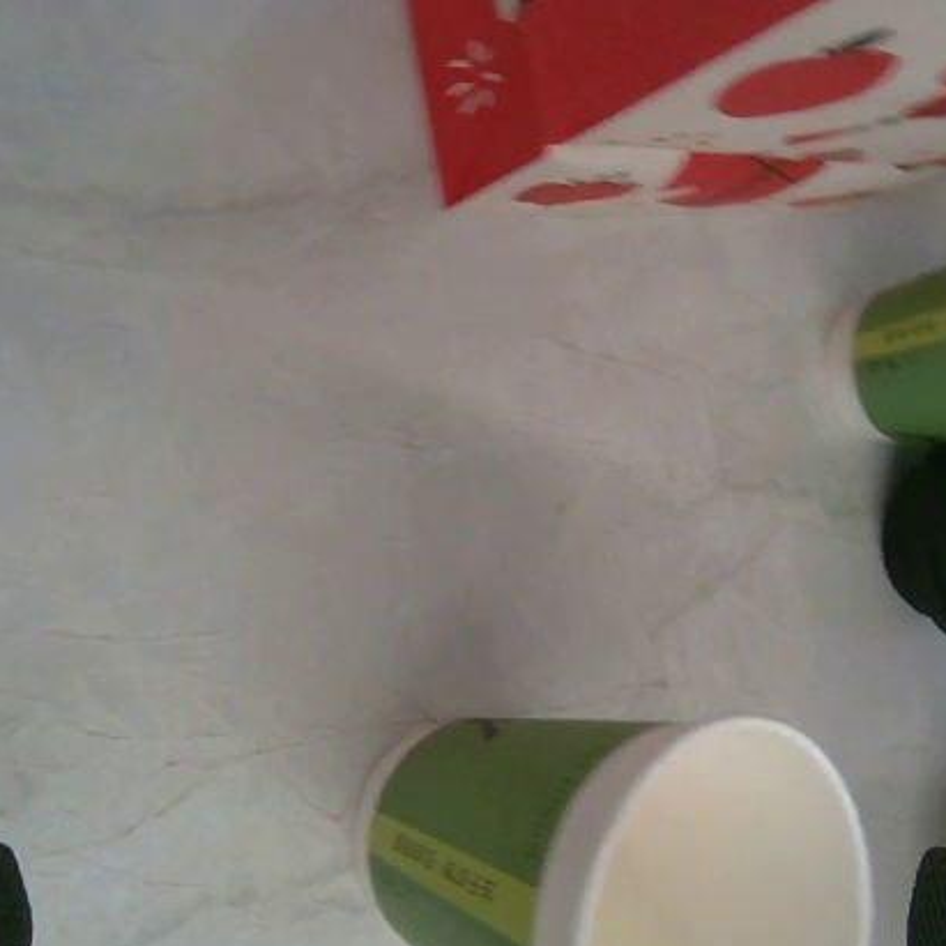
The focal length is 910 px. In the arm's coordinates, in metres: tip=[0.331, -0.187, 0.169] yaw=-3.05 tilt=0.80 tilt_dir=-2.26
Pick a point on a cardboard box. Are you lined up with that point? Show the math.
Cardboard box: pixel (578, 104)
Going straight down, the gripper lands at: (93, 746)
Gap right in the image ≈ 0.093 m
Gap up in the image ≈ 0.155 m
Image right, in the arm's axes = (cos(yaw), sin(yaw)) = (cos(-3.05), sin(-3.05)) = (-0.996, -0.091)
Image up, in the arm's axes = (-sin(yaw), cos(yaw)) = (0.091, -0.996)
Move = gap right × image right + gap up × image up = 0.093 × (-0.996, -0.091) + 0.155 × (0.091, -0.996) = (-0.079, -0.163) m
Target = tip + move = (0.331, -0.187) + (-0.079, -0.163) = (0.252, -0.350) m
Distance to move = √((-0.079)² + (-0.163)²) = 0.181 m
Lined up (within 0.02 m)? 0.181 ≥ 0.02, so no
